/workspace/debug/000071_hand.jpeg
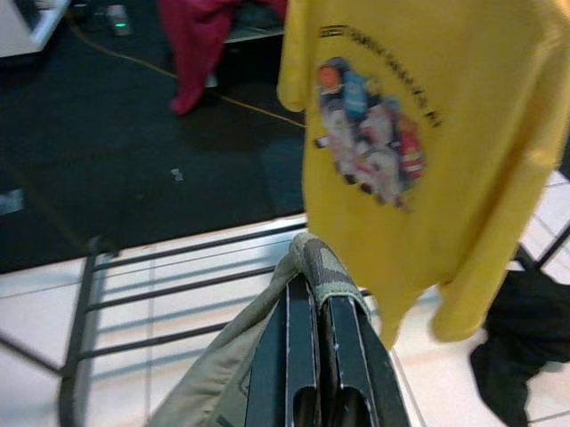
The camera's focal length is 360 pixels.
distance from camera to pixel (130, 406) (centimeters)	79.2
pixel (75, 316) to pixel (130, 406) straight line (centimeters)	23.1
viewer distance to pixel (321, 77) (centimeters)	44.2
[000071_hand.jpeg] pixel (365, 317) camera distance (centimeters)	8.0
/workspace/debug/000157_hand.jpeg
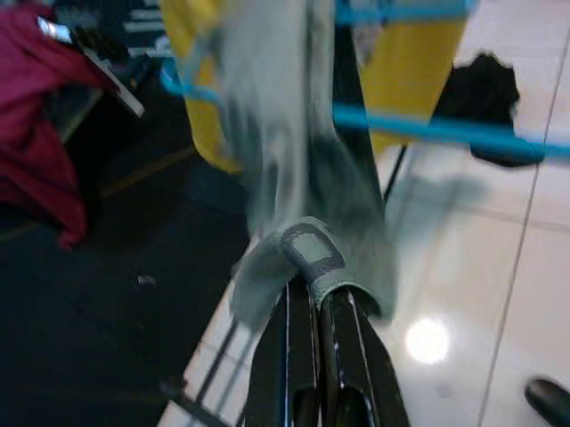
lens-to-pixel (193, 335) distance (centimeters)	95.3
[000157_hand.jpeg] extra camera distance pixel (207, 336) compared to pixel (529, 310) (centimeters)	18.5
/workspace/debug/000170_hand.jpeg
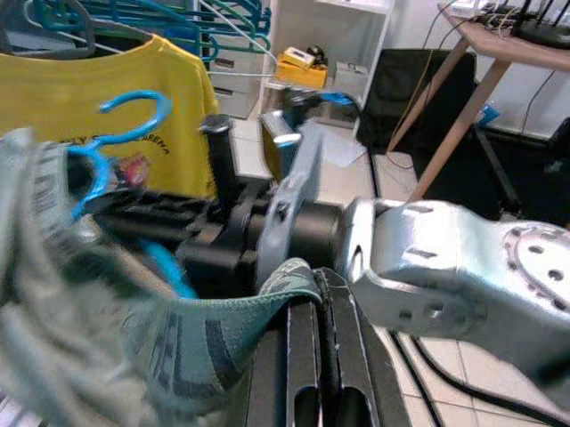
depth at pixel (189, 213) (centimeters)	18.5
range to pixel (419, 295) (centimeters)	16.6
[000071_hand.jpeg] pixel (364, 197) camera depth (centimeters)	48.7
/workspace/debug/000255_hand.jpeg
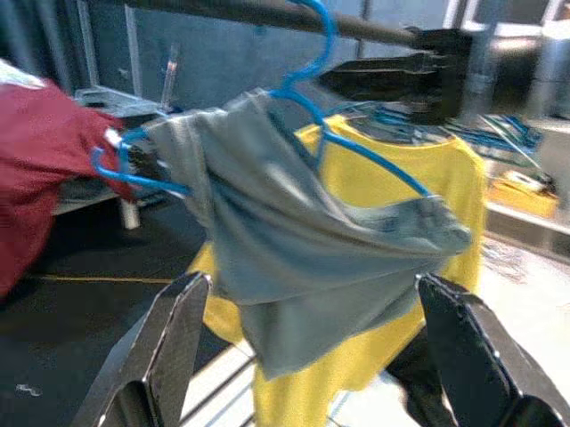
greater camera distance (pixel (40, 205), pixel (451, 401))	pixel (40, 205)
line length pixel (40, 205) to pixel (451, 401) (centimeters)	127.4
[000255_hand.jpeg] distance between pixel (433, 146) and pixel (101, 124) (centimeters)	114.2
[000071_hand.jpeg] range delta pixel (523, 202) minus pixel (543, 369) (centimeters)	-55.9
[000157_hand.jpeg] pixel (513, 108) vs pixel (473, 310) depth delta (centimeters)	19.4
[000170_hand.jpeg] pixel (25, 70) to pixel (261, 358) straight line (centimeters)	39.7
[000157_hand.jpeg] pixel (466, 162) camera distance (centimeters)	95.6
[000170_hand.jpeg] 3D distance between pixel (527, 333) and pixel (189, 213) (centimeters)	16.9
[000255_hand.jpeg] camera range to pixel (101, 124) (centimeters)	125.9
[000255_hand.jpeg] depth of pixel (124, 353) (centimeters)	7.3
